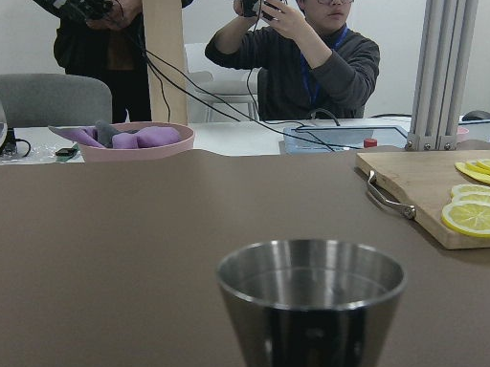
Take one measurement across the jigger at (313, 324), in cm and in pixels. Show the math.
Physical size ~ 5.9 cm
Endpoints: (233, 324), (389, 324)
Size in the image = 389 - 233 = 156 px
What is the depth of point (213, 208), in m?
0.46
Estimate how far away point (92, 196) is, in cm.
48.5
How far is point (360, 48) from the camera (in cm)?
142.8
